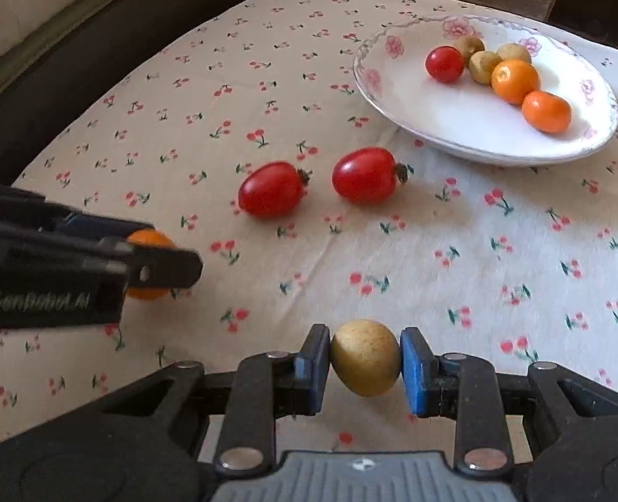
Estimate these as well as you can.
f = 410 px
depth of the point at (x=569, y=242) = 196 mm
camera depth of the point at (x=350, y=120) = 271 mm
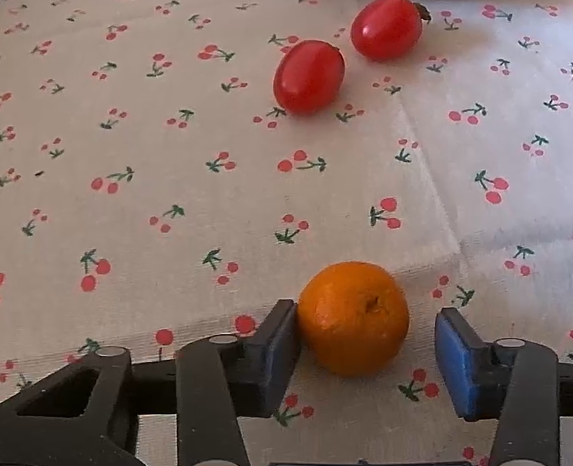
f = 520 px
depth of the point at (x=199, y=124) = 229 mm
camera depth of the point at (x=406, y=180) = 204 mm
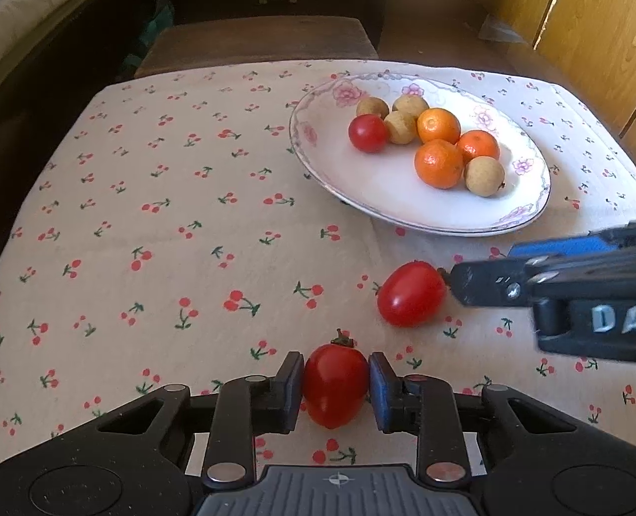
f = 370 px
depth of the point at (x=181, y=257) = 205 mm
camera depth of the point at (x=75, y=141) = 269 mm
